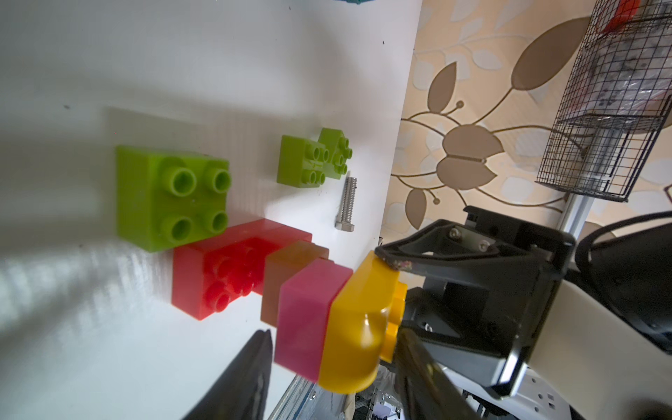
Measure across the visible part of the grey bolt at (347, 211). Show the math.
Actual size ≈ 6.4 cm
Opposite edges: (343, 230), (355, 178)
Size in pixels = √((355 - 343)² + (230 - 178)²) = 53 px
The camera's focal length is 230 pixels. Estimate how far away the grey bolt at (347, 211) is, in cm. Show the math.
Distance from the camera = focal length · actual size / size in pixels = 230 · 6.4 / 53 = 27.8 cm
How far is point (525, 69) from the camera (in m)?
0.51
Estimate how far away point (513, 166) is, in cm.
55.6
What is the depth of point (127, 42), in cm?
7.5
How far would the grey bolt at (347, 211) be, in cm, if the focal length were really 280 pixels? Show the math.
Distance from the camera = focal length · actual size / size in pixels = 280 · 6.4 / 53 = 33.8 cm
